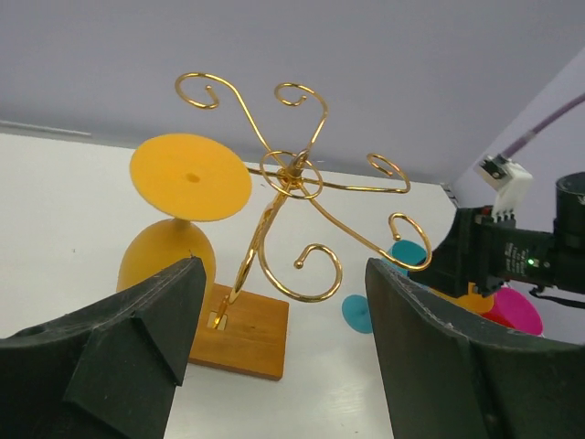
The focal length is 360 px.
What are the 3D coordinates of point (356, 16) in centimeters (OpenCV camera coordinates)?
(10.7, -36.5, 62.5)

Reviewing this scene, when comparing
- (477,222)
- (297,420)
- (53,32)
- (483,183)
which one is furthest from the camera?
(483,183)

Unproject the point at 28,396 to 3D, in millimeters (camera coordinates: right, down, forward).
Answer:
(-43, 28, 57)

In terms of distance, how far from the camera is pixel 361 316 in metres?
0.634

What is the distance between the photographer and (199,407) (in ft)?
1.490

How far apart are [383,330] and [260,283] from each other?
1.643ft

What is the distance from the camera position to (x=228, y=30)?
1.955 feet

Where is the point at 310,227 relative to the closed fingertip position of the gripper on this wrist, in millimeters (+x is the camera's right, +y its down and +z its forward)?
(33, -7, 586)

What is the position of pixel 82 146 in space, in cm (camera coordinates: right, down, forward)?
(-39.4, -14.0, 65.4)

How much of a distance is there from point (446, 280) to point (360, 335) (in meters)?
0.244

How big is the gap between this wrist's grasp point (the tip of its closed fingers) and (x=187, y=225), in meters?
0.149

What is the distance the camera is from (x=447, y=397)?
0.068 meters

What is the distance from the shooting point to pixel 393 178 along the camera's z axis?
979mm

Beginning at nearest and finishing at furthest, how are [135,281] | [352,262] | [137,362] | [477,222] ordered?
[137,362] → [135,281] → [477,222] → [352,262]

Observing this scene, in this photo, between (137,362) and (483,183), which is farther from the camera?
(483,183)

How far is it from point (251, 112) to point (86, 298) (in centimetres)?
46.0

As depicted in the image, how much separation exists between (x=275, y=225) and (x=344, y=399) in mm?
330

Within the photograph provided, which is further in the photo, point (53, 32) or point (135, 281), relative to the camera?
point (53, 32)

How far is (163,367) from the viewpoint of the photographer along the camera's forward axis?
0.340ft

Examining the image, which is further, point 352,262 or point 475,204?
point 475,204

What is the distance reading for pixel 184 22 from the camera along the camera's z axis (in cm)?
57.0

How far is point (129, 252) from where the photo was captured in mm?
270

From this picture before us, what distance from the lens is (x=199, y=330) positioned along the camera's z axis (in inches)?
19.59

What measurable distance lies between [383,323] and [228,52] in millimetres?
625

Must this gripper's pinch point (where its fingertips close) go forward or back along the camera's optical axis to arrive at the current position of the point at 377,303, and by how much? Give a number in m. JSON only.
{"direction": "back", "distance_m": 0.023}

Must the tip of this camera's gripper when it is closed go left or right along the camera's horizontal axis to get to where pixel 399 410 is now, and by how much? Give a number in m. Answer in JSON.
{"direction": "right", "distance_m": 0.033}

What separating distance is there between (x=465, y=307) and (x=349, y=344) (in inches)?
7.52
